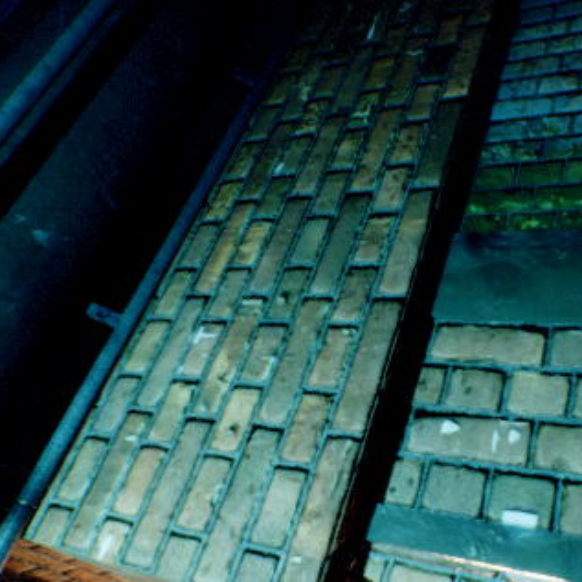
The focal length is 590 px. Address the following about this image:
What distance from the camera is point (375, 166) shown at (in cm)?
165

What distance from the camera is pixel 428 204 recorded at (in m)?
1.46

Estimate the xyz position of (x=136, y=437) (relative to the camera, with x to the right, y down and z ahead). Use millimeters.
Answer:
(-354, 349, 1397)

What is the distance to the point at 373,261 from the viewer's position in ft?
4.66

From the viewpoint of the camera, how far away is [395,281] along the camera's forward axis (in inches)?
53.1

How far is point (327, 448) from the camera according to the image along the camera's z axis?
1144 mm

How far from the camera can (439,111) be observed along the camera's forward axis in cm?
168

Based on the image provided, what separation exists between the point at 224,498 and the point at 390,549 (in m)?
0.35

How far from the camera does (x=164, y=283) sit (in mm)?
1730

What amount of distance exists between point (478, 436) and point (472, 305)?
33cm

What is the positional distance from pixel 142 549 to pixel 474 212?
3.74ft

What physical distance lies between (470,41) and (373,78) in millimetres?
309

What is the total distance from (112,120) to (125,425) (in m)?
0.78

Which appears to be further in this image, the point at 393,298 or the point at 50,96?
the point at 50,96

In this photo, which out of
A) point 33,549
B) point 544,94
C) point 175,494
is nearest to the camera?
point 175,494

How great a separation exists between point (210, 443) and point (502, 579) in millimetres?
668

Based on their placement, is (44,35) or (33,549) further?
(33,549)

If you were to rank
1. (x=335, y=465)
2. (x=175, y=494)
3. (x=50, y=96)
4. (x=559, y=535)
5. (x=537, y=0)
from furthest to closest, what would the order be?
(x=537, y=0)
(x=50, y=96)
(x=175, y=494)
(x=335, y=465)
(x=559, y=535)

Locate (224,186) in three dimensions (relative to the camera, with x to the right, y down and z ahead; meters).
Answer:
(-0.19, -0.30, 1.91)

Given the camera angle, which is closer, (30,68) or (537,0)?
(30,68)

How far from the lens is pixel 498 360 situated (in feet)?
4.04

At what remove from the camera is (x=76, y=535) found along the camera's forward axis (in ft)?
4.24

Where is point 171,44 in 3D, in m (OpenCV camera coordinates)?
(-0.32, -0.68, 1.85)
